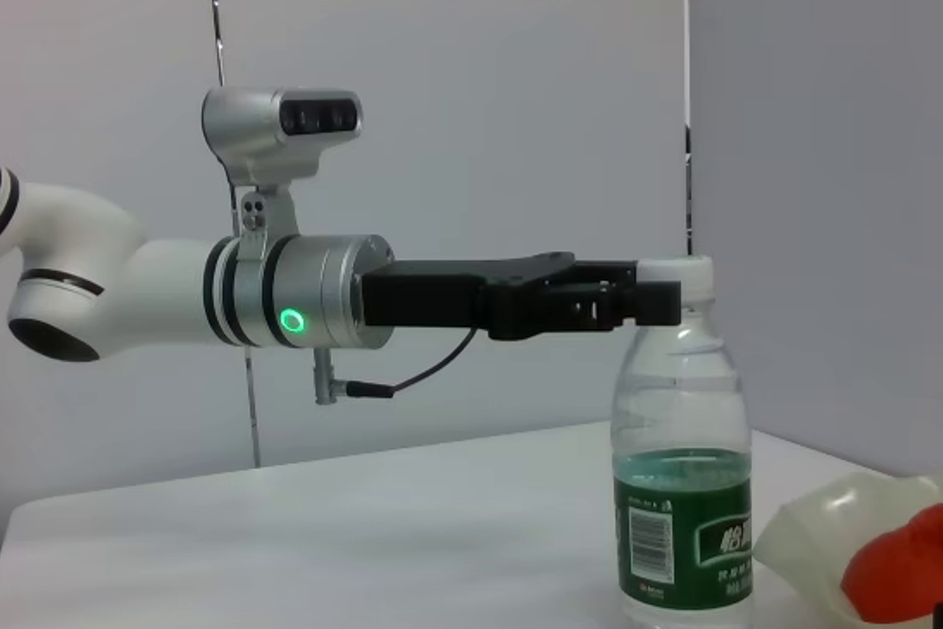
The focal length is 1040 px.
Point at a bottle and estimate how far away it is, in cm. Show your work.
Position in the image: (678, 416)
Opposite edges: (614, 467), (749, 461)
Size in pixels = √((749 − 614)² + (467 − 461)²) = 135 px
Actual size ≈ 5.8 cm
Distance from the camera = focal length × actual size / size in pixels = 1040 × 5.8 / 135 = 44.7 cm
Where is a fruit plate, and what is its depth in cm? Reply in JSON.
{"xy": [816, 533], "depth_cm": 51.4}
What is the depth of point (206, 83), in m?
0.83
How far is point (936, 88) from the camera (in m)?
0.67
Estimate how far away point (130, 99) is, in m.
0.82
